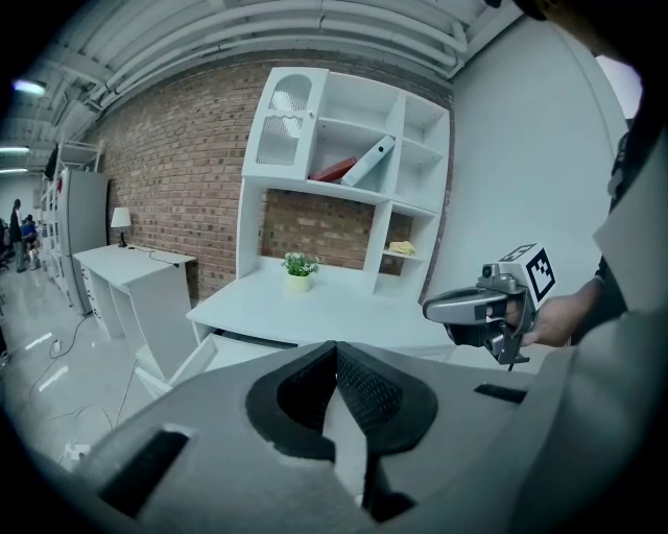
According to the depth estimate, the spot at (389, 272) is 1.12 m from the camera.
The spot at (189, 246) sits 0.97 m from the camera.
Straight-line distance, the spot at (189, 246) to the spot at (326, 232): 1.07 m.
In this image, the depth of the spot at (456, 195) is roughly 0.94 m.
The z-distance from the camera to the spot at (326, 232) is 1.02 m.
